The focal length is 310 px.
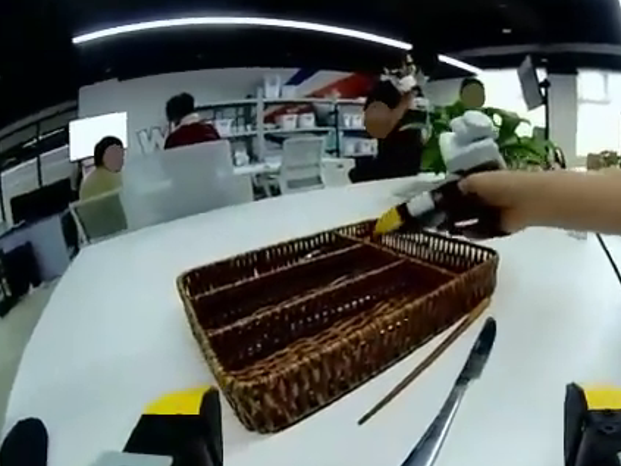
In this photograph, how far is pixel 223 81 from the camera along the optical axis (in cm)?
476.4

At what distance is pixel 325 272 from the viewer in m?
0.405

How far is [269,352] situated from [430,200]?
236 mm

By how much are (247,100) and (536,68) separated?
14.305 feet

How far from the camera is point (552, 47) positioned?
2864 mm

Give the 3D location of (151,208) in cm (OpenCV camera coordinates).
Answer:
(-58.4, -9.9, 102.4)

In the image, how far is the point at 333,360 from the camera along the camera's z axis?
0.212 metres

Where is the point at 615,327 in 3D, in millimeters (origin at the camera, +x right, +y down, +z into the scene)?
(338, 102, 210)

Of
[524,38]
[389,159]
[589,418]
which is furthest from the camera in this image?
[524,38]

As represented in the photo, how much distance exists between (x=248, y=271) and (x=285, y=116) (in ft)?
16.266

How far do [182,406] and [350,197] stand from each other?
3.253 feet

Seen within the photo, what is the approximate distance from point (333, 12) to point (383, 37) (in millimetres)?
931

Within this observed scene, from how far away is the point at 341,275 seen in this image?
1.369 ft

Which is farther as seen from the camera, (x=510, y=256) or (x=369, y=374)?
(x=510, y=256)

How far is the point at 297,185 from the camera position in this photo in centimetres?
281.9

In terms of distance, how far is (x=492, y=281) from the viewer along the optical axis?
0.328 m

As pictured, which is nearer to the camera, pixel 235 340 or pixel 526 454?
pixel 526 454

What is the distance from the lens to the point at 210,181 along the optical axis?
112.6 centimetres

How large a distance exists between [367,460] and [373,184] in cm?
120.2

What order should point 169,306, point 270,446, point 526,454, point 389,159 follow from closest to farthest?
point 526,454
point 270,446
point 169,306
point 389,159

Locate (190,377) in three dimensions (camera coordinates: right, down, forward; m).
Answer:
(-0.124, 0.133, 0.264)

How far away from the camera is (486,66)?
4.382m
